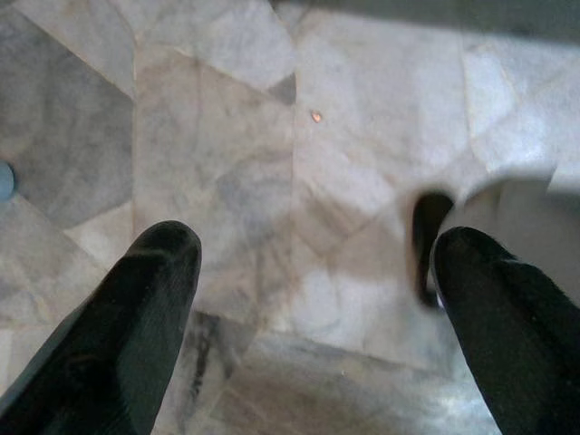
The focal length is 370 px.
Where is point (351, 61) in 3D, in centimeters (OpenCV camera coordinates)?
(10.2, -26.4, 62.0)

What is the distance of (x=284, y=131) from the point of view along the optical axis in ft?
2.138

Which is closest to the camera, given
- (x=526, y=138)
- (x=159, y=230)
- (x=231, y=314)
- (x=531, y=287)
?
(x=531, y=287)

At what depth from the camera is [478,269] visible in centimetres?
7.9

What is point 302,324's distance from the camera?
0.671 metres

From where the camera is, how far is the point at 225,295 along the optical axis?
69.7cm

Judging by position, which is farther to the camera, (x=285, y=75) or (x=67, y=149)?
(x=67, y=149)

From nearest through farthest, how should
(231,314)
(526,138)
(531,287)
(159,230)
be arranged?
1. (531,287)
2. (159,230)
3. (526,138)
4. (231,314)

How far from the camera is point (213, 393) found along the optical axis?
2.368ft

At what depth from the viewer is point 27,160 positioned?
77.2 centimetres

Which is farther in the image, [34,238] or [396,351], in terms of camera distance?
[34,238]

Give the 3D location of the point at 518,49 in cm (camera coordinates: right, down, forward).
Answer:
(35.6, -26.2, 56.9)

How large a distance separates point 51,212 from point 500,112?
34.14 inches

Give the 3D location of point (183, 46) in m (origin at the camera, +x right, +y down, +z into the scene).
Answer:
(-0.196, -0.315, 0.678)

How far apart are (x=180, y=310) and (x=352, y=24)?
0.644 meters

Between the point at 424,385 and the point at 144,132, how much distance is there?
685mm

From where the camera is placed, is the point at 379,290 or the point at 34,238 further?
the point at 34,238

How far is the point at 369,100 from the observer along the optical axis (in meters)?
0.619

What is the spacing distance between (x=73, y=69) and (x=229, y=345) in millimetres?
622

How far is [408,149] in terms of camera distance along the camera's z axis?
2.010 ft

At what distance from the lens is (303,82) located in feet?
2.096

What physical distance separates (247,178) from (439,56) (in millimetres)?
379

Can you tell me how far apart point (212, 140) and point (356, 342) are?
44.5 cm
